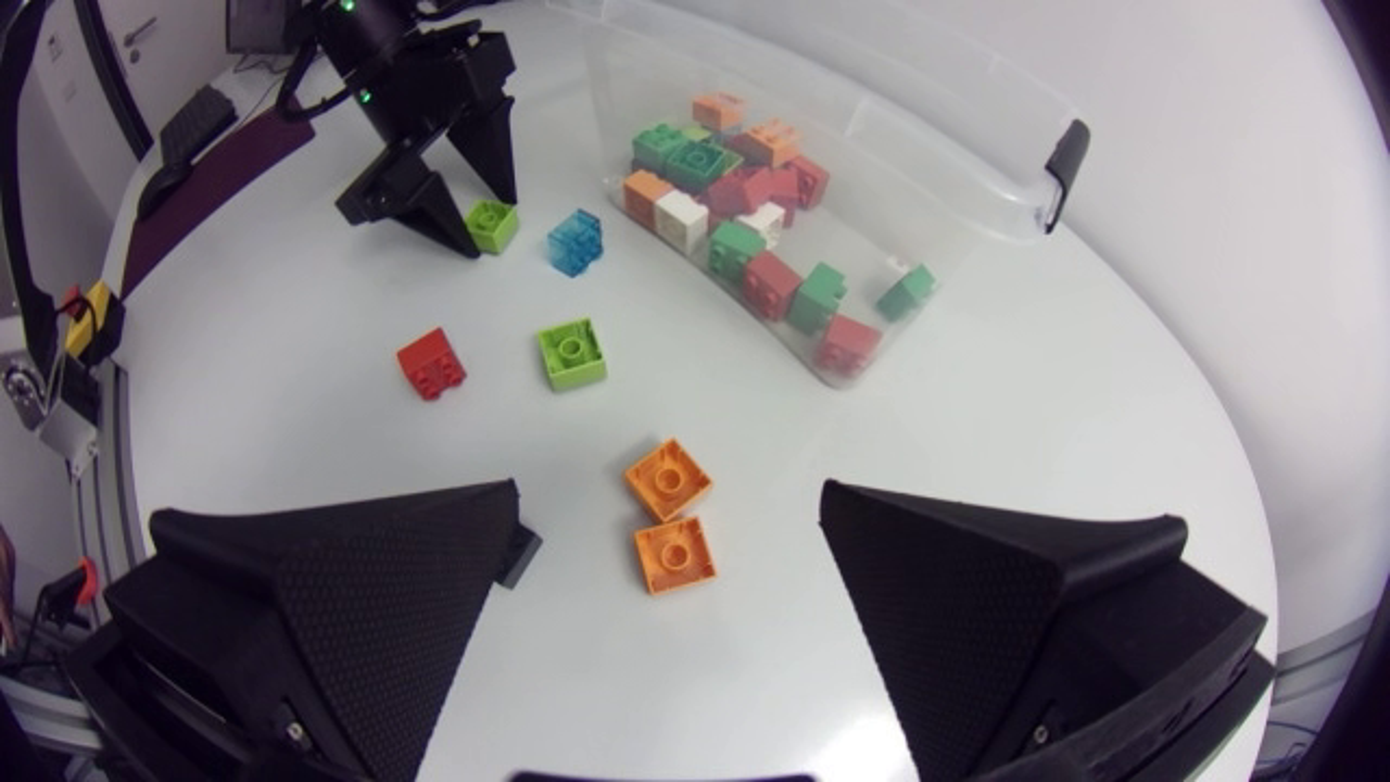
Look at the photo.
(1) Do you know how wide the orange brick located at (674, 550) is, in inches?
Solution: 1.3 in
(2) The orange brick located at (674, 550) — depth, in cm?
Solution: 22.3 cm
